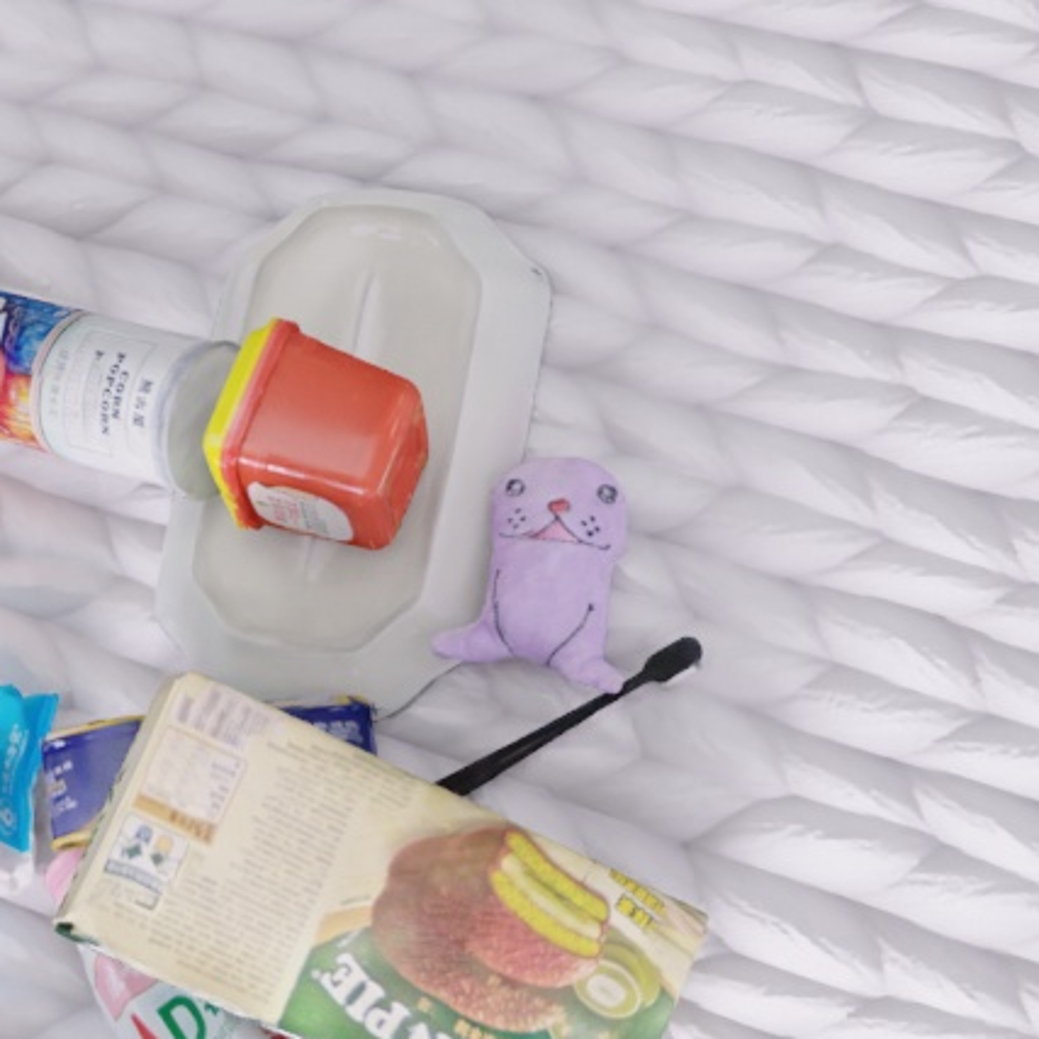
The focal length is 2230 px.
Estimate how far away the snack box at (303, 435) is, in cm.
95.4
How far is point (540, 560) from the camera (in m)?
0.956
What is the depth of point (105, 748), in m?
0.928
